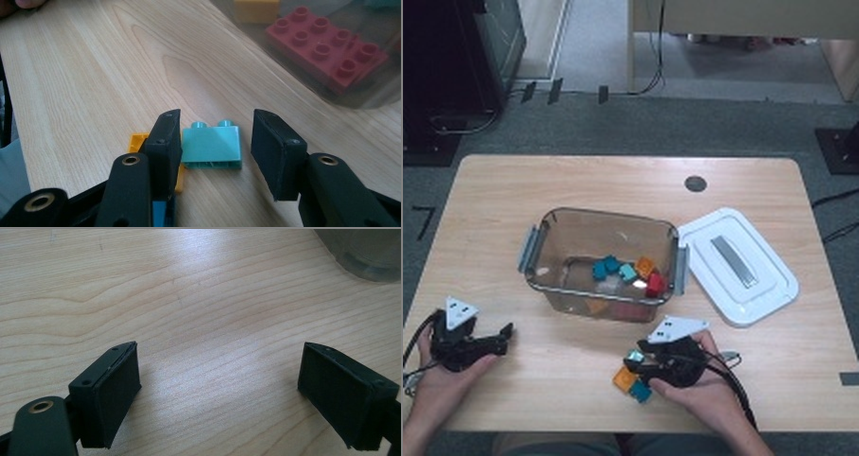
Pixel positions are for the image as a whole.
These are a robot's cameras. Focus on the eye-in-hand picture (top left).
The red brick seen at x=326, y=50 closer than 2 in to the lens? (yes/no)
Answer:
No.
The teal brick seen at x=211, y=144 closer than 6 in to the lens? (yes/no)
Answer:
Yes.
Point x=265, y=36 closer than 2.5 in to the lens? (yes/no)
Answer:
No.
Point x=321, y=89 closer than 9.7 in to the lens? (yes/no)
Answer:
Yes.
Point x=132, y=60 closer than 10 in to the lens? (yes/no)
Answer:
Yes.
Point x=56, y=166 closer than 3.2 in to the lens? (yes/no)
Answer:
No.
